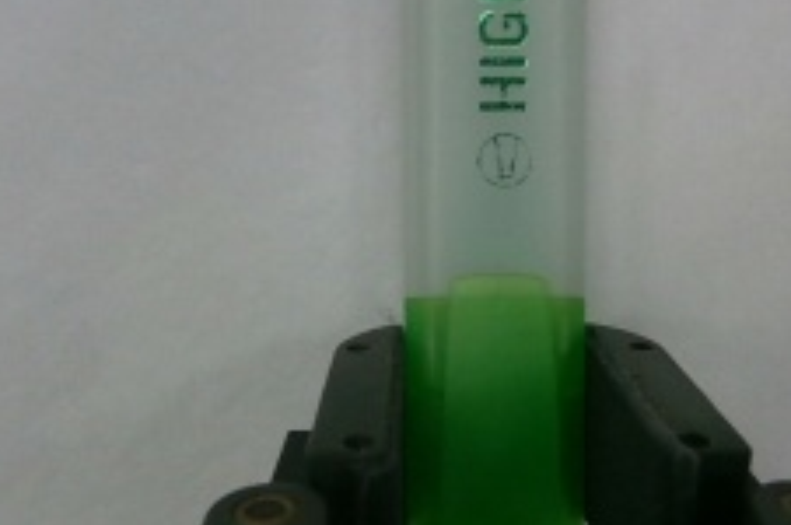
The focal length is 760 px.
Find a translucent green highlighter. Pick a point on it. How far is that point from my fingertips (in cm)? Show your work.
Where the fingertips would meet: pixel (495, 387), depth ≈ 11.4 cm
Translucent green highlighter: pixel (495, 306), depth ≈ 8.5 cm
Forward = object depth - fingertip depth = 8.5 - 11.4 = -2.9 cm
Right of the fingertips ≈ -0.2 cm
Down from the fingertips ≈ -1.1 cm
Straight-line distance = sqrt(forward^2 + right^2 + down^2) = sqrt((-2.9)^2 + (-0.2)^2 + (-1.1)^2) = 3.1 cm
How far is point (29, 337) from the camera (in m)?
0.111
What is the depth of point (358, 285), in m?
0.110
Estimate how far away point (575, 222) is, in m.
0.093
